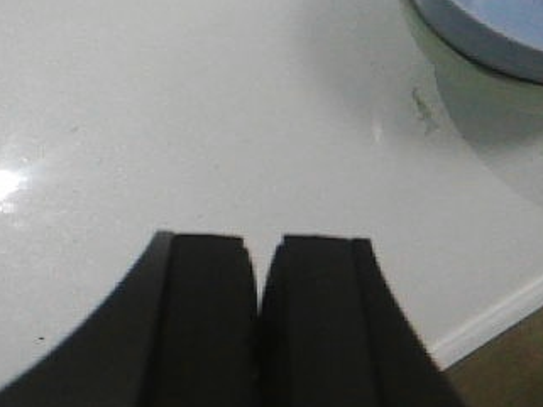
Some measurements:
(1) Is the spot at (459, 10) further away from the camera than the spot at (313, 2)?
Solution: No
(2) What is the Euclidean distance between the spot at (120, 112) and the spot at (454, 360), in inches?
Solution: 7.2
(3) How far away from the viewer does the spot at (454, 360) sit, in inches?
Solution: 13.3
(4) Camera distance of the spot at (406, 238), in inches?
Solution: 14.0
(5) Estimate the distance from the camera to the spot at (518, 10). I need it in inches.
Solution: 14.8
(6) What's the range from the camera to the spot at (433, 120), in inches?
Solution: 14.9
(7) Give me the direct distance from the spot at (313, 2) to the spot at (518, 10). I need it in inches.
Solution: 3.9
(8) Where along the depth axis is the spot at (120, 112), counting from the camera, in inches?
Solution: 15.3
